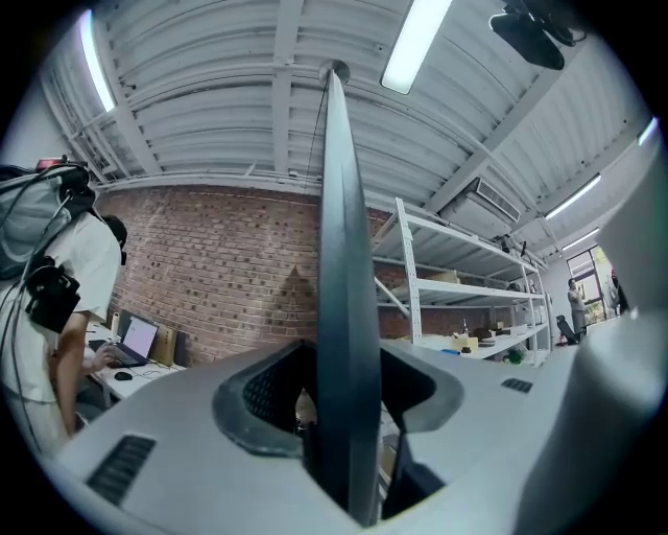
### Which is the far one, pixel x=429, y=323 or pixel x=209, y=254?
pixel x=429, y=323

### Tell me how far it is between pixel x=436, y=283 and pixel x=194, y=309. (Unit: mm) Number only.
1691

### Which object lies further away from the lens, pixel x=194, y=309 or pixel x=396, y=164?
pixel x=396, y=164

